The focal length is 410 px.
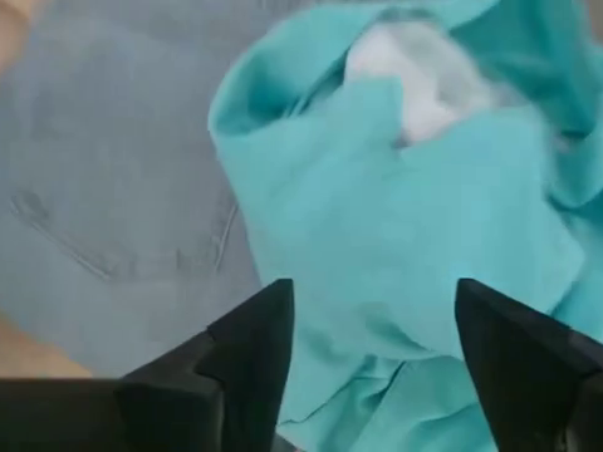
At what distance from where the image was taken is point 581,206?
20.8 centimetres

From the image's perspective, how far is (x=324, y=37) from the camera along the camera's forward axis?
201 mm

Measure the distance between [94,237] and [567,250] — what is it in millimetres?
257

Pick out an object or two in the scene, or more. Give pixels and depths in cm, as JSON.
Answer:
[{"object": "jeans", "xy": [93, 188], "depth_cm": 24.8}]

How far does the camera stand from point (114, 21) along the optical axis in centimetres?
25.0

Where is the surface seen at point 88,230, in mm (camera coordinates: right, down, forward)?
(-125, 3, 250)

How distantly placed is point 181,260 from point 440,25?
19.8cm

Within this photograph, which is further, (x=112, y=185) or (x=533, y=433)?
(x=112, y=185)

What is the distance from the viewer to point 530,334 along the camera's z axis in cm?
6.8

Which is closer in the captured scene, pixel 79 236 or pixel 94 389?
pixel 94 389

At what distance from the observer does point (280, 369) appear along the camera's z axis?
9.0 centimetres

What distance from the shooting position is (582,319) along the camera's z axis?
19.0 centimetres

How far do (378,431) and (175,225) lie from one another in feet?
0.522

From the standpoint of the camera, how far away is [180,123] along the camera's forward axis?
23.8 cm

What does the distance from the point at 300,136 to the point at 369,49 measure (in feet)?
0.211

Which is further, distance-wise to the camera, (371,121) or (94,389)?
(371,121)

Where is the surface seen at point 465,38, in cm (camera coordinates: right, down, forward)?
(10.1, -11.6, 24.3)

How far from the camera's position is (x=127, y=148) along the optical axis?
24.4cm
